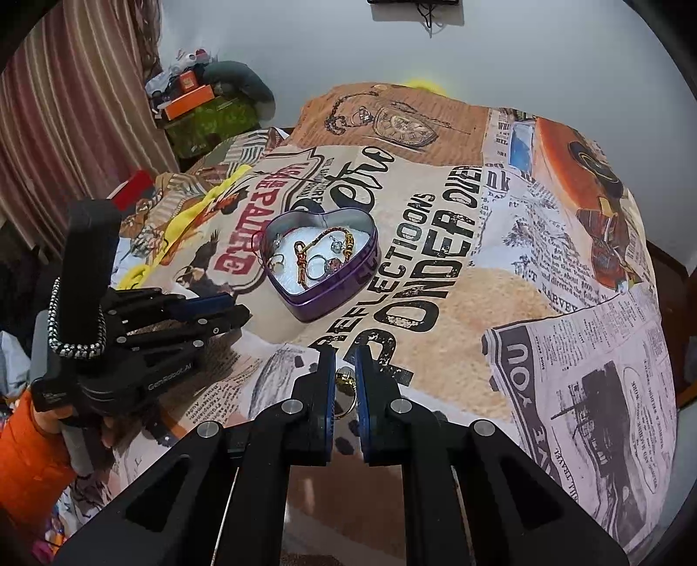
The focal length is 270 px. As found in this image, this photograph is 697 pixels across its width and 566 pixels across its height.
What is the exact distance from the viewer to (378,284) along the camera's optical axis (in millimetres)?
219

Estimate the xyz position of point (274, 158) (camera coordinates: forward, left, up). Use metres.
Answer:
(0.433, 0.116, 0.231)

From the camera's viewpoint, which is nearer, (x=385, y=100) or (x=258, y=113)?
(x=385, y=100)

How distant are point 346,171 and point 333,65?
1.210 metres

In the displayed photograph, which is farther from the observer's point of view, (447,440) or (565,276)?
(565,276)

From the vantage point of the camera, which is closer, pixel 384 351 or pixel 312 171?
pixel 384 351

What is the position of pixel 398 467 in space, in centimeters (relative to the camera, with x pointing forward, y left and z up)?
(10.8, -2.9, -8.8)

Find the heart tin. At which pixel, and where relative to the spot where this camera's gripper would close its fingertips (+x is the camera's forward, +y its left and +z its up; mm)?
[331,301], offset (75, 7, 27)

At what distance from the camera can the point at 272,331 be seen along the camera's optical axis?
207 millimetres

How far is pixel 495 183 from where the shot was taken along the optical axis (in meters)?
0.283

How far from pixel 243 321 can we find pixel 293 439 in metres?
0.160

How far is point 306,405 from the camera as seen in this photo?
0.259 ft

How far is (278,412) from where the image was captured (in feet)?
0.247

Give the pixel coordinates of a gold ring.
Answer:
(344, 394)

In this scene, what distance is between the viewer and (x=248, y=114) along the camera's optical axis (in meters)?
1.364

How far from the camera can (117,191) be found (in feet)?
2.630

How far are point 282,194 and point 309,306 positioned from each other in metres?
0.164

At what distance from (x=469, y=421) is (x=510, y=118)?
696mm

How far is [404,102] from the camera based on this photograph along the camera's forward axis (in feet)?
1.674
